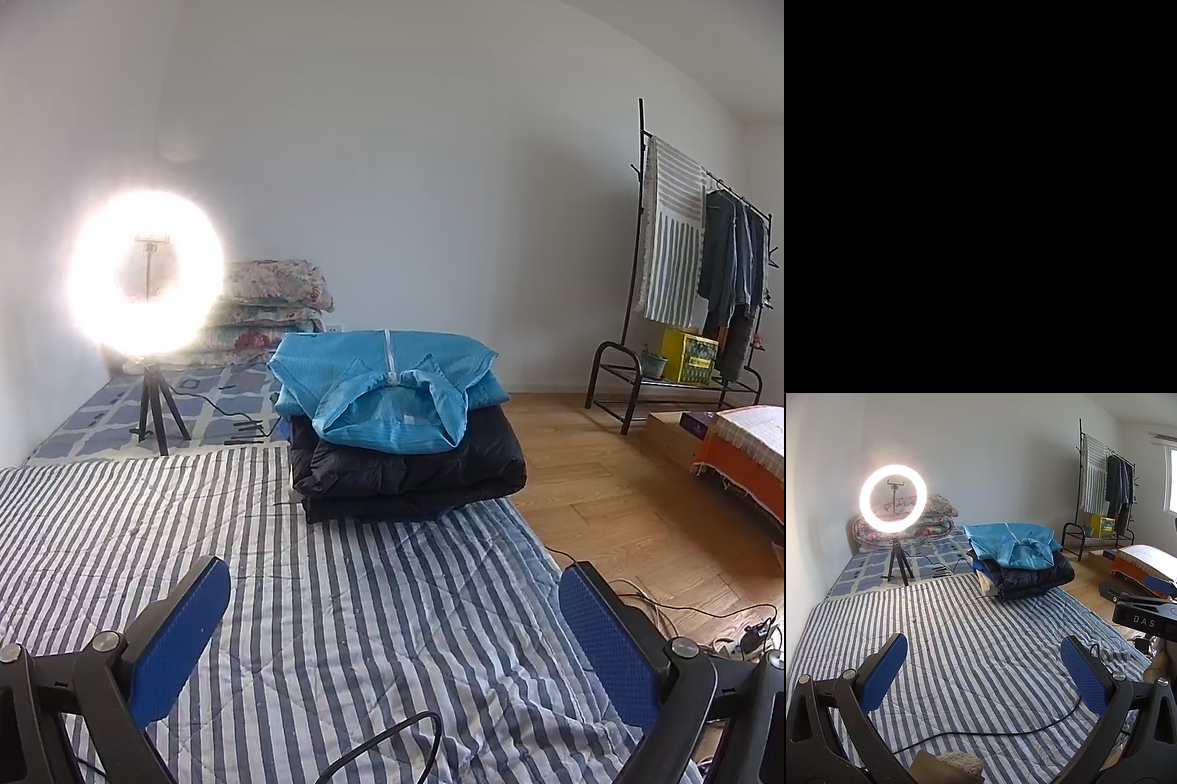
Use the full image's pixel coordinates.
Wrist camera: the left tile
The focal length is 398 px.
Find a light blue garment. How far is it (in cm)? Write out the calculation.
Location: (388, 388)
Edge pixels: (279, 392), (506, 392)
Size in pixels = 506 - 279 = 227 px
Real size: about 31.9 cm
Depth = focal length * real size / size in pixels = 398 * 31.9 / 227 = 55.9 cm
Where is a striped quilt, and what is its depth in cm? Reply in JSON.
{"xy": [323, 606], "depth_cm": 39.3}
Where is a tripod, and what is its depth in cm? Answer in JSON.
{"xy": [146, 278], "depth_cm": 60.2}
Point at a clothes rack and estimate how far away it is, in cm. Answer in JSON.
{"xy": [636, 250], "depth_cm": 163.6}
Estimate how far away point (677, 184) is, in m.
1.35
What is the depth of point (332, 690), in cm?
30.7
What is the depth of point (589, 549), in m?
0.97
